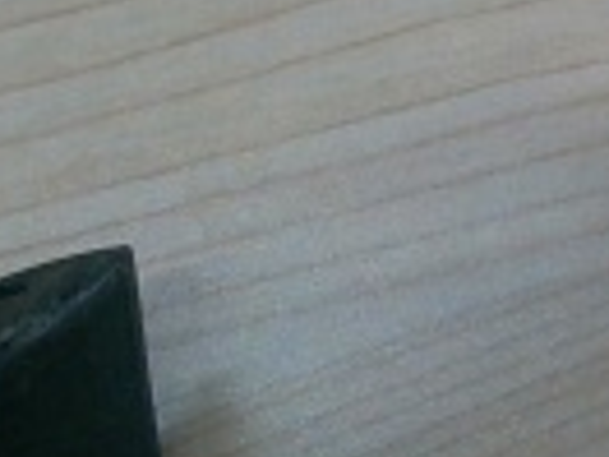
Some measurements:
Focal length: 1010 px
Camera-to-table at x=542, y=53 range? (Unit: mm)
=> 113
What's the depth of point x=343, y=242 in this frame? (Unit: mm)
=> 108
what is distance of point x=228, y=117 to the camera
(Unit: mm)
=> 118
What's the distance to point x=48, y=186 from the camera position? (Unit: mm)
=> 119
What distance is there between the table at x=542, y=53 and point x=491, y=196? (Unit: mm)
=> 19
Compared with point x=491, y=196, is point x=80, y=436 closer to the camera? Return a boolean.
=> true
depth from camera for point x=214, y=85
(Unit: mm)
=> 120
